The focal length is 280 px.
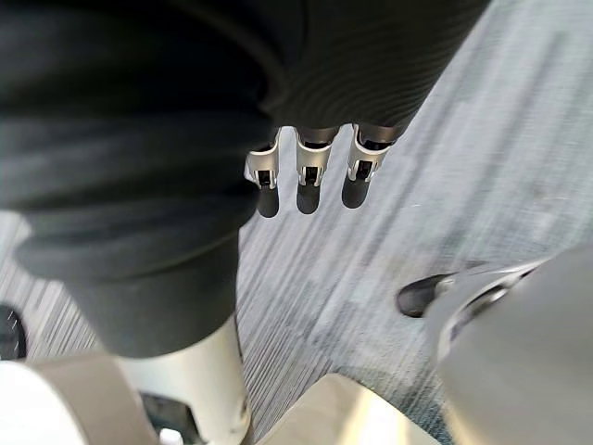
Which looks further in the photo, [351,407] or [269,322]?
[269,322]

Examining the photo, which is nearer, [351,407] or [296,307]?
[351,407]

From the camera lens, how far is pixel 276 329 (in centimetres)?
64.0

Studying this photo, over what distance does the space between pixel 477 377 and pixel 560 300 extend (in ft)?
0.187

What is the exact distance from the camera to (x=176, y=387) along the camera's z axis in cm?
7.0

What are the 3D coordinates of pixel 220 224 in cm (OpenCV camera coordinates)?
(-1.5, -0.2, 6.2)

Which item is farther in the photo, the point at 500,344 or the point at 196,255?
the point at 500,344

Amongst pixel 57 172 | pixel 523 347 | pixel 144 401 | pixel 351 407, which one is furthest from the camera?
pixel 351 407

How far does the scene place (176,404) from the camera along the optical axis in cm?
7.1

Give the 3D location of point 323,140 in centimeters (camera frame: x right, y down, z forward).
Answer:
(1.6, -4.5, 13.4)

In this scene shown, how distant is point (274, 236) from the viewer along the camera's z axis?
66.8 centimetres

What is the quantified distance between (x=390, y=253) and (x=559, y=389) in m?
0.461

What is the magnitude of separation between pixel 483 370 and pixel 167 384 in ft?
0.513

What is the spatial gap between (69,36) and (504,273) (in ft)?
0.785

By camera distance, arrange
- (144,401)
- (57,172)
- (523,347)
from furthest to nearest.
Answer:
(523,347)
(144,401)
(57,172)

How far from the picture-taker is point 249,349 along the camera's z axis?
2.162 feet

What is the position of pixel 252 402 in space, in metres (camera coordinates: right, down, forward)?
(-0.085, 0.385, 0.641)

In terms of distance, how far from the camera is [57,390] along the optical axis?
1.682 ft

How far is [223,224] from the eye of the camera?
6.2 cm

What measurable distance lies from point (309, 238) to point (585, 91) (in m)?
0.560

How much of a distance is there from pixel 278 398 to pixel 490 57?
2.681 ft

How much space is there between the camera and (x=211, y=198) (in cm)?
5.9

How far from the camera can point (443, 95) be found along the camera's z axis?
562 millimetres
